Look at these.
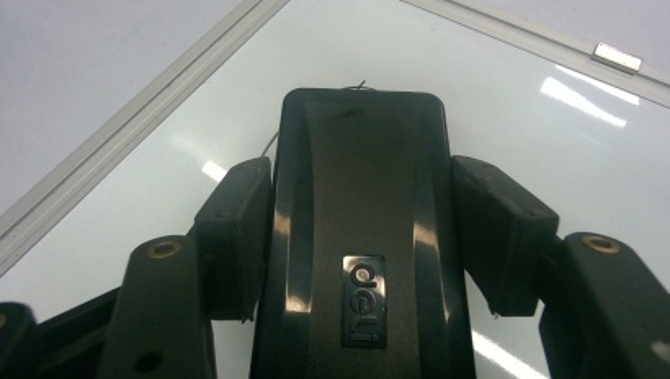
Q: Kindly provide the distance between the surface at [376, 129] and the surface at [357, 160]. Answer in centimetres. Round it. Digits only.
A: 1
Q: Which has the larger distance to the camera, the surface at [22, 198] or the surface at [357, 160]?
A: surface at [22, 198]
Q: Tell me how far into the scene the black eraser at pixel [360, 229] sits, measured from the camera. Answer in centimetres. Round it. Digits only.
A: 8
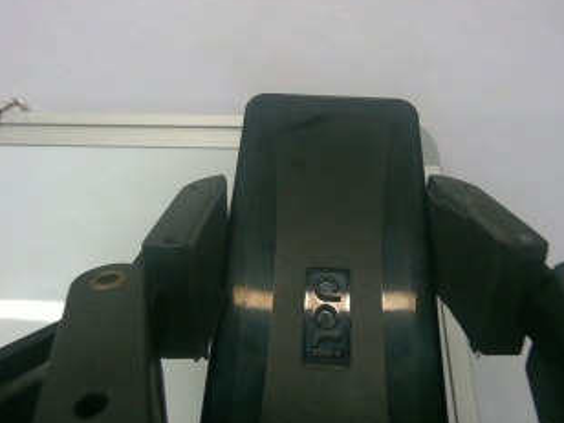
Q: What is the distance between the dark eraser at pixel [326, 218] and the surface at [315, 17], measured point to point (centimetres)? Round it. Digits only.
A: 18
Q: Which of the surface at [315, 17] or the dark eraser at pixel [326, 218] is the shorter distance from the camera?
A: dark eraser at pixel [326, 218]
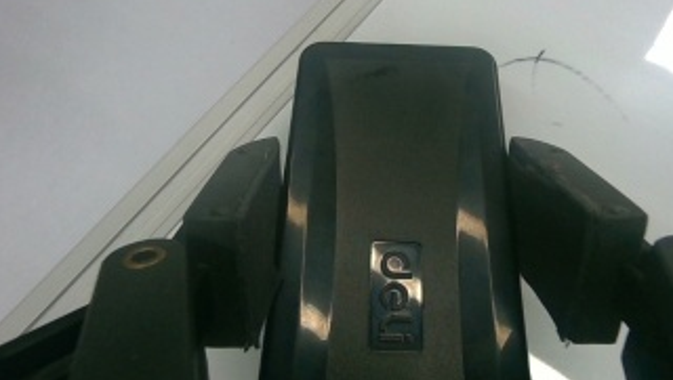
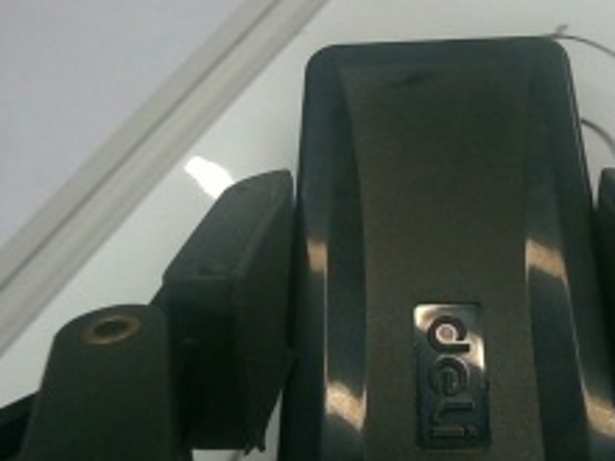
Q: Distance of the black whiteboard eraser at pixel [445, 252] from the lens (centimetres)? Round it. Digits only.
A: 9
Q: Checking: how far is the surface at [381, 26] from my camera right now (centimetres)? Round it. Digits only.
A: 15
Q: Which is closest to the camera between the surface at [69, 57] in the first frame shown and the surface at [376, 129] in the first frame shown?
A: surface at [376, 129] in the first frame shown
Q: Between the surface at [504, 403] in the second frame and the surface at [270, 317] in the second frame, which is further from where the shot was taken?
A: surface at [504, 403] in the second frame
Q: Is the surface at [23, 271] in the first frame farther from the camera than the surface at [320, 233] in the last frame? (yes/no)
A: yes
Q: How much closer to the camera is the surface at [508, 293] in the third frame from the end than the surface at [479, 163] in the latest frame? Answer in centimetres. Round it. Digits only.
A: 2
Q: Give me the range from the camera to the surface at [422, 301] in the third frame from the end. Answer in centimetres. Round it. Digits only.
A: 8
